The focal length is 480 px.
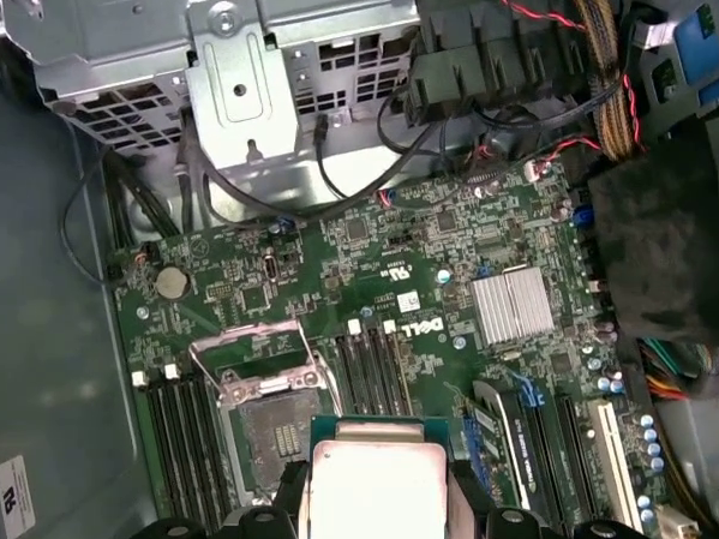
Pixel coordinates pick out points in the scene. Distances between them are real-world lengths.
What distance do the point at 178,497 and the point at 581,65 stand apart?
1.112ft

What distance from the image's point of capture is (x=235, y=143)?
23.0 cm

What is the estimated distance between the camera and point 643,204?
243mm

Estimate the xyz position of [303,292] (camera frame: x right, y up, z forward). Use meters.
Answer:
(-0.037, -0.015, 0.307)

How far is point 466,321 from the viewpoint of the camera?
308 millimetres

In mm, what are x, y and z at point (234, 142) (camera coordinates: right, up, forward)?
(-60, 61, 230)

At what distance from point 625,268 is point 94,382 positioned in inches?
12.01

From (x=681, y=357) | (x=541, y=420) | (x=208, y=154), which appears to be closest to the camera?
(x=208, y=154)

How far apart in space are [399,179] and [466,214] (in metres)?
0.052

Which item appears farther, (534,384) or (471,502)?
(534,384)

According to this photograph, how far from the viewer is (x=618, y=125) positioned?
0.818 feet

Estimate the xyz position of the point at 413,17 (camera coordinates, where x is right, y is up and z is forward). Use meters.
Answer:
(0.027, 0.126, 0.239)

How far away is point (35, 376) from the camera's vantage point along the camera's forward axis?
214 mm

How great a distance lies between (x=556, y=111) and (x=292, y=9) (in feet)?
0.587

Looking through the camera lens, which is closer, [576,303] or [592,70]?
[592,70]

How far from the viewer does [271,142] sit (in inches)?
9.09

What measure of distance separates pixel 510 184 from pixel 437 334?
11.0 centimetres

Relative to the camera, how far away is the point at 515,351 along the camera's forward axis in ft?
1.001

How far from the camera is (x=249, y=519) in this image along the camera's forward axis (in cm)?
10.3

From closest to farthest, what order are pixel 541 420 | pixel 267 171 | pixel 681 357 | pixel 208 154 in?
pixel 208 154
pixel 681 357
pixel 541 420
pixel 267 171

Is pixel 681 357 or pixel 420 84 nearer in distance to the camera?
pixel 420 84

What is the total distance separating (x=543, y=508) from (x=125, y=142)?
318 millimetres

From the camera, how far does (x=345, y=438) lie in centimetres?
15.2
